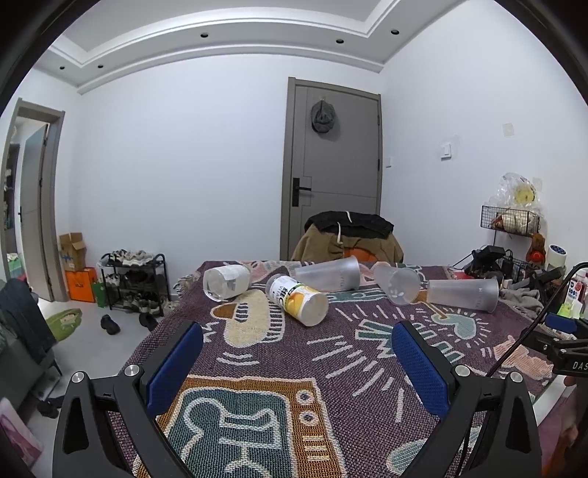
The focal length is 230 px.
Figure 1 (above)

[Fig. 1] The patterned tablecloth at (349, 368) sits 273mm from the camera.
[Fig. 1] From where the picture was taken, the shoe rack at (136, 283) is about 1545mm away.
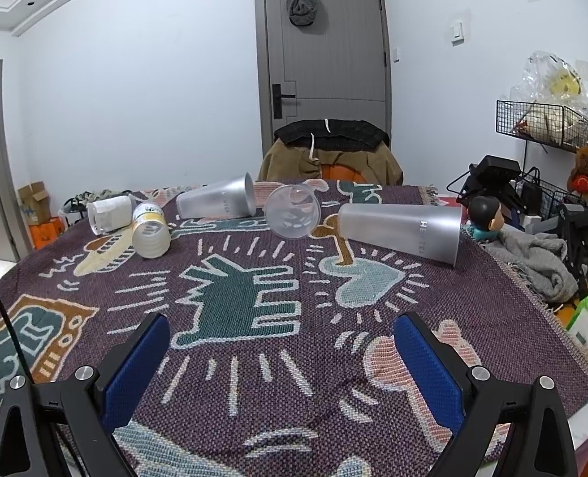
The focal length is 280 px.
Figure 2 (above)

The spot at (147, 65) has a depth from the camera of 1438mm.
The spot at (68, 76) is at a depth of 1347mm.
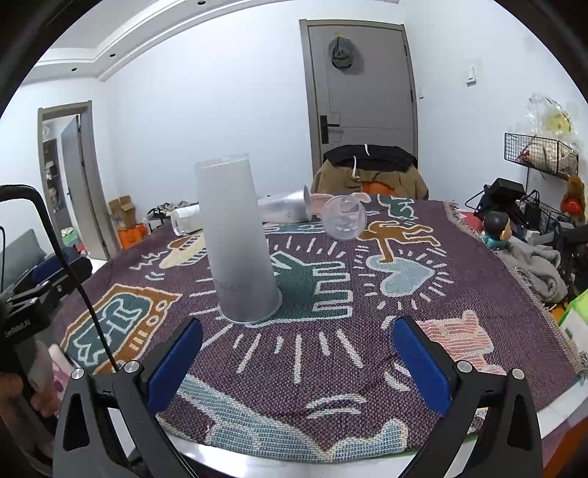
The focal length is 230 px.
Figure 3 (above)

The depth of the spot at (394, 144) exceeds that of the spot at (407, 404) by 1424mm.
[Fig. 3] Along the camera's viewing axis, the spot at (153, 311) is 275mm out.
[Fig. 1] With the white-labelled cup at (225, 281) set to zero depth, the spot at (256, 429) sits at -260mm.
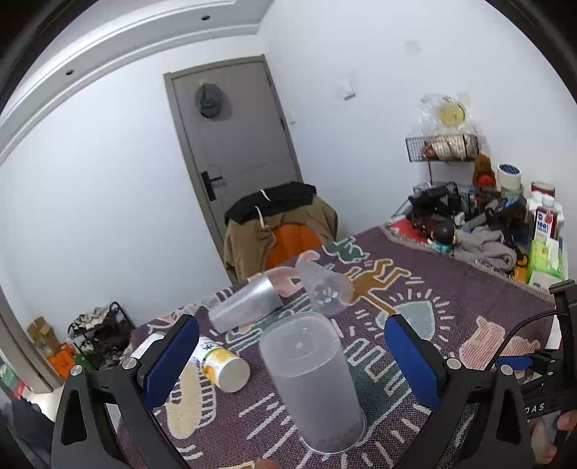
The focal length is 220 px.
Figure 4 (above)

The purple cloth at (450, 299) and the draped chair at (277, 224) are 926mm apart.
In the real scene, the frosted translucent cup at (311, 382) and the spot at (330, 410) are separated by 49mm, point to point.
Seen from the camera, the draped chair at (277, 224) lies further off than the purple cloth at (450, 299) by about 819mm.
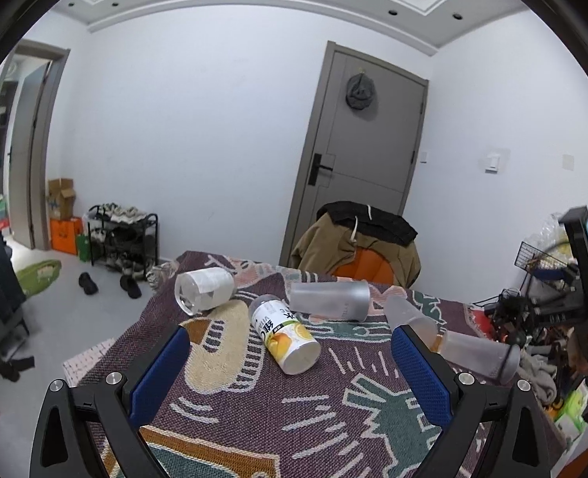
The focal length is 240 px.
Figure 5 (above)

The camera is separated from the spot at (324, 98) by 1525mm.
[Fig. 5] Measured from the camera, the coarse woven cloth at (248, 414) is 220mm away.
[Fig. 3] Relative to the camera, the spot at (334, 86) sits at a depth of 1403mm.
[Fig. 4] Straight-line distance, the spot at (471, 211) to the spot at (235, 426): 836mm.
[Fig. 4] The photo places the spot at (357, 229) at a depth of 1470mm.
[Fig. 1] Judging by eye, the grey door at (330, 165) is 1792mm from the camera.
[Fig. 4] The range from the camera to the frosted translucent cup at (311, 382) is 124mm.
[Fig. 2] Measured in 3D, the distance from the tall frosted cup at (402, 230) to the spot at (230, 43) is 1748mm.
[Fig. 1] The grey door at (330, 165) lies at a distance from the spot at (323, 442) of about 1898mm.
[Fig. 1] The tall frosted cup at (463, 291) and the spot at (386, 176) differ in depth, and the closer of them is the tall frosted cup at (463, 291).
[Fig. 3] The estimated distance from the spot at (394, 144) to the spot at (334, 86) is 672mm.
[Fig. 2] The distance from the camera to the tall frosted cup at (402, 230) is 362mm.
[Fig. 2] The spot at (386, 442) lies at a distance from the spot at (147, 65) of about 2147mm.
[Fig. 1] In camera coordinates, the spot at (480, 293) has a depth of 385mm.
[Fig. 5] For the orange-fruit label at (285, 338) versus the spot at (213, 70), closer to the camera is the orange-fruit label at (285, 338).
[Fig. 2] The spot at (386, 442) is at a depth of 146mm.
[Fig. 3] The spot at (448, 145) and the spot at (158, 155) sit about 2439mm from each other.
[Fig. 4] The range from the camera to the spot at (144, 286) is 1524mm.
